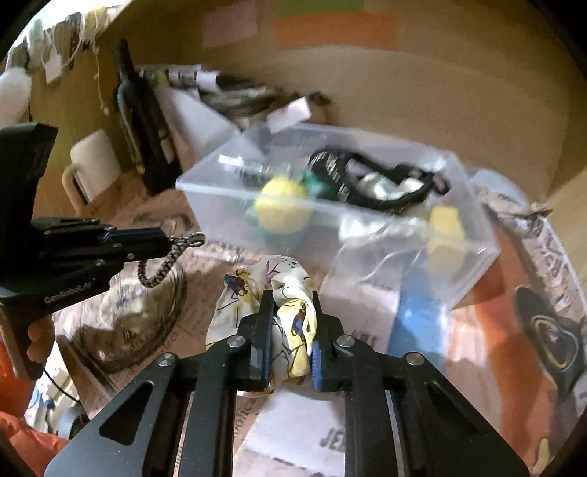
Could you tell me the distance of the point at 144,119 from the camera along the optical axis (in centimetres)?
25.4

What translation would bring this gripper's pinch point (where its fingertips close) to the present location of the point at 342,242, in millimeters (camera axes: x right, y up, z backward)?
(36, 37, -24)

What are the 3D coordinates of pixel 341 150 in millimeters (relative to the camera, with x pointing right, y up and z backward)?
(45, 79, -179)

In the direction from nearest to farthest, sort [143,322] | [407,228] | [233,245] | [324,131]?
1. [407,228]
2. [143,322]
3. [233,245]
4. [324,131]

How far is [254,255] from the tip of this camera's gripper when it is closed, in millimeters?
89

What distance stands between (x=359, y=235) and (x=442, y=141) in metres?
0.276

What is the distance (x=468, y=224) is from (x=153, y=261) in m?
0.301

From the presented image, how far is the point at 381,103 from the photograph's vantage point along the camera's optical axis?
280 mm

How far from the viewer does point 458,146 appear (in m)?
0.254

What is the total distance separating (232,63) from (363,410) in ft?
1.676

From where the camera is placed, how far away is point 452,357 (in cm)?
11.9

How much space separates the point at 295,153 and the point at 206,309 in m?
0.238

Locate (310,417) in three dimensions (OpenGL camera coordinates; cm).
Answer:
(1.3, -10.5, -10.6)

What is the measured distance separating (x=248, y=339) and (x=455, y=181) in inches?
9.34

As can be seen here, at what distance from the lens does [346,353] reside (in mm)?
72

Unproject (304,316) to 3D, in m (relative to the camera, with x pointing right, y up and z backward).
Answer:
(0.007, -0.033, -0.099)

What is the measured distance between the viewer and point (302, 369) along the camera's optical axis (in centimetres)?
8.6

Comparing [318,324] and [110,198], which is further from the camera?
[110,198]

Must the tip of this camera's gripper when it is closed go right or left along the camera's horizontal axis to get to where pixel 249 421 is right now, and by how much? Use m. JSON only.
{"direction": "left", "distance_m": 0.025}

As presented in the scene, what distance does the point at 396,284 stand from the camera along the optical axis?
0.162 metres

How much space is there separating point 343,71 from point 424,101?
0.438ft

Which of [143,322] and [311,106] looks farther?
[311,106]

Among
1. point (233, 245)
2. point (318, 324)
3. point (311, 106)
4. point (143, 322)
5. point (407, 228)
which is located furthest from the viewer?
point (311, 106)

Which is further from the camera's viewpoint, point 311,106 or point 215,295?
point 311,106

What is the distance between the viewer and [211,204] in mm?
181

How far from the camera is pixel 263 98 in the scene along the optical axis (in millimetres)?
291

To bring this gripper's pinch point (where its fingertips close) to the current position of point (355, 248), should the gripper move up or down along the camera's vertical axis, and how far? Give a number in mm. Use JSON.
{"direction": "up", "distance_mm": 33}
